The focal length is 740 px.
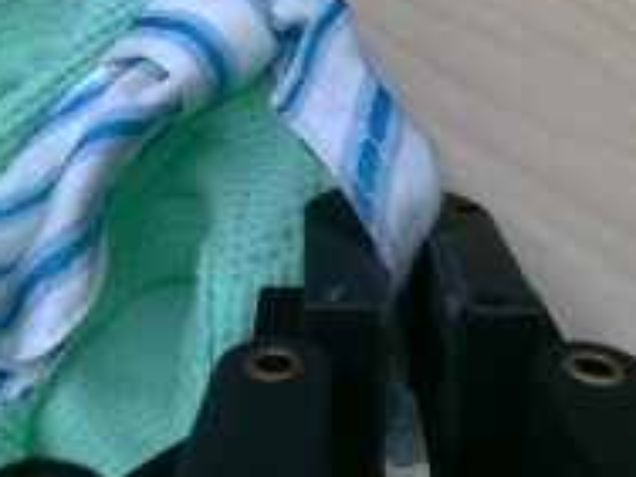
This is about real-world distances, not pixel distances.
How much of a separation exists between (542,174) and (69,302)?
0.13 meters

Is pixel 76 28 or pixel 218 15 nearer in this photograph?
pixel 218 15

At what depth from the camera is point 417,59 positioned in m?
0.21

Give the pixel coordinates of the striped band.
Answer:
(380, 150)

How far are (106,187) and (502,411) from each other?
58 mm

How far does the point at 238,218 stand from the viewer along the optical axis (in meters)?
0.11

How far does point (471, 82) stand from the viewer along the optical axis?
0.667 feet

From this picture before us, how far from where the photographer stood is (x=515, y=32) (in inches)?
8.36

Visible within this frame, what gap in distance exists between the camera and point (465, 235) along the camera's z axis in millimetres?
89

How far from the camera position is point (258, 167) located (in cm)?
10.9

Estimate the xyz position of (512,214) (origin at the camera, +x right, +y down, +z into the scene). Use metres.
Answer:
(0.048, -0.006, 0.182)

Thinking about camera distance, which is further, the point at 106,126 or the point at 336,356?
the point at 106,126

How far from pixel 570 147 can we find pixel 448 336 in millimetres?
130

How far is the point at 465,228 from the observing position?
0.295ft

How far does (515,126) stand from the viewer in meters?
0.20

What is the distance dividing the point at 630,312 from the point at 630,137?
5.1 centimetres

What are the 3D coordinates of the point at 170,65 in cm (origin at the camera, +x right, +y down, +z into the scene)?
(-2.0, -2.4, 9.9)

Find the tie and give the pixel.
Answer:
[167,55]
